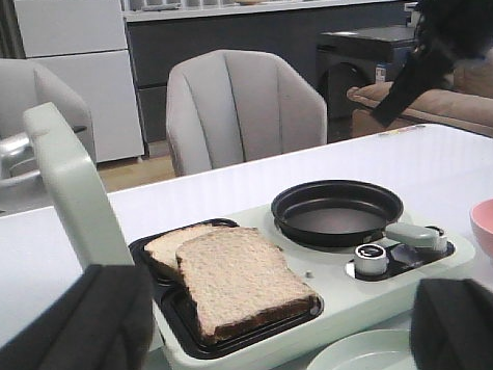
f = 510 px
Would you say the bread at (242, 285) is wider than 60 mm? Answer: Yes.
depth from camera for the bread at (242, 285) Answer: Around 0.48 m.
